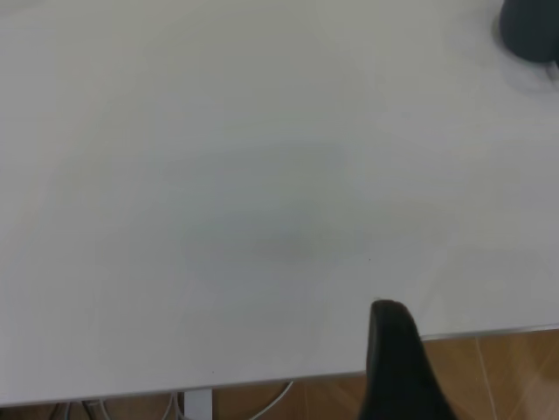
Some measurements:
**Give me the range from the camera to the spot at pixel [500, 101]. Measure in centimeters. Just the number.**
56.8

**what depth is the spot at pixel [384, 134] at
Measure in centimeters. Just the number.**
55.4

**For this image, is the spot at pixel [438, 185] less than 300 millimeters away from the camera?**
No

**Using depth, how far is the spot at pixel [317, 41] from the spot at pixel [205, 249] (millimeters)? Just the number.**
275

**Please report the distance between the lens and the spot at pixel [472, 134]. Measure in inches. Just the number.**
21.7

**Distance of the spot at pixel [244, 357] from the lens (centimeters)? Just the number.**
46.2

